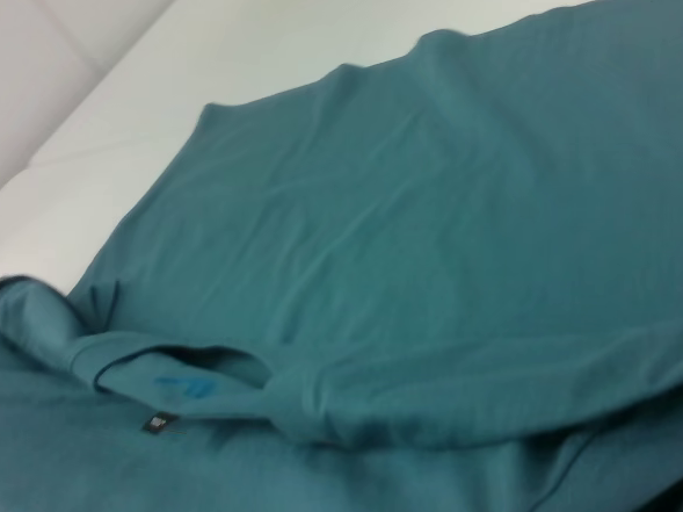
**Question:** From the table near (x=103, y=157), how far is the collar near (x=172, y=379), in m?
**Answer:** approx. 0.510 m

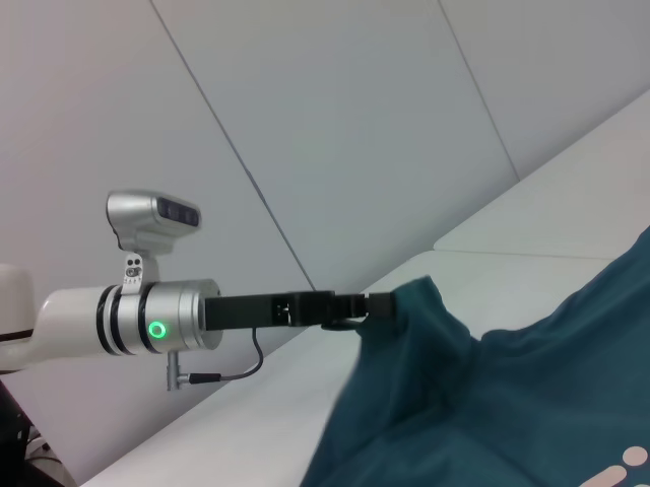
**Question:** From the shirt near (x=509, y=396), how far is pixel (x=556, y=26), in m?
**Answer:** approx. 0.736 m

